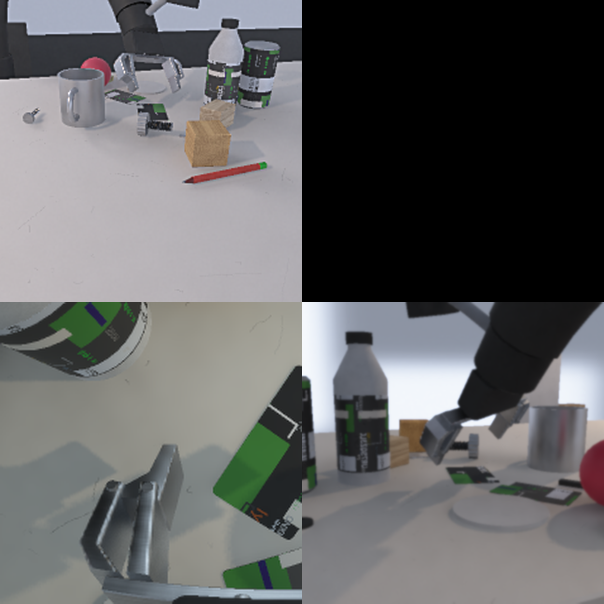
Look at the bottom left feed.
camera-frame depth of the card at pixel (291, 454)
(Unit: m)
approximately 0.176 m

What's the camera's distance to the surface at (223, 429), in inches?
approximately 7.2 in

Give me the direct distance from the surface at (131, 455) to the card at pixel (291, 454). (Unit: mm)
approximately 87 mm

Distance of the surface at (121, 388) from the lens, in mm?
approximately 190 mm

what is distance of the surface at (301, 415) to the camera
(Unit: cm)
approximately 17.4 cm

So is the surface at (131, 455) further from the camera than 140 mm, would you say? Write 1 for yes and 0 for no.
1

